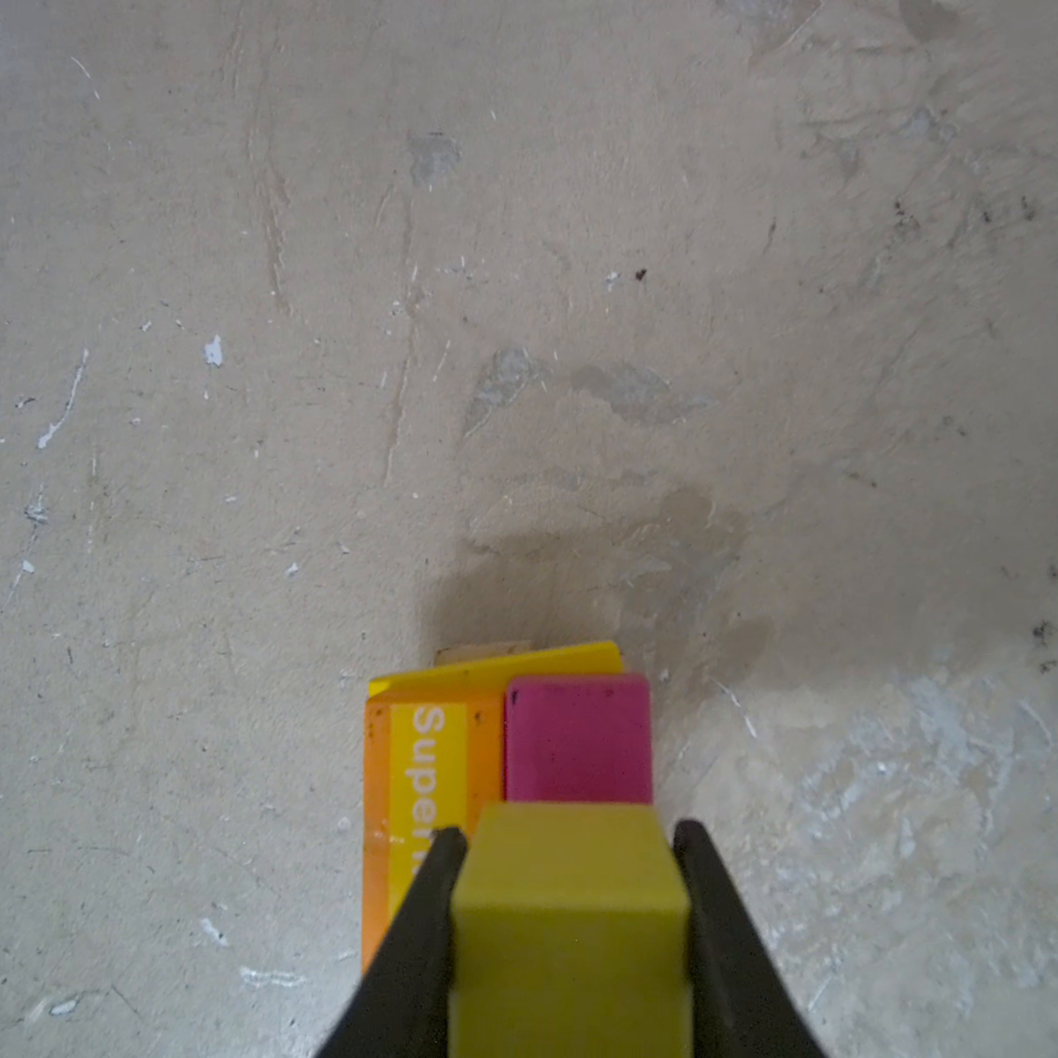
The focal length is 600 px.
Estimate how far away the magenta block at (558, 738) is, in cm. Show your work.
Actual span ≈ 2.8 cm
Edge pixels: (505, 738), (651, 738)
Apparent span = 651 - 505 = 146 px
Distance = focal length * actual span / apparent span = 600 * 2.8 / 146 = 11.5 cm
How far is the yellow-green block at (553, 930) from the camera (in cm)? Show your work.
Actual span ≈ 2.8 cm
Edge pixels: (454, 930), (687, 930)
Apparent span = 687 - 454 = 233 px
Distance = focal length * actual span / apparent span = 600 * 2.8 / 233 = 7.2 cm
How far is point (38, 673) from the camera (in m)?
0.169
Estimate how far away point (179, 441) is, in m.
0.175
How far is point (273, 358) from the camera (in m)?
0.177
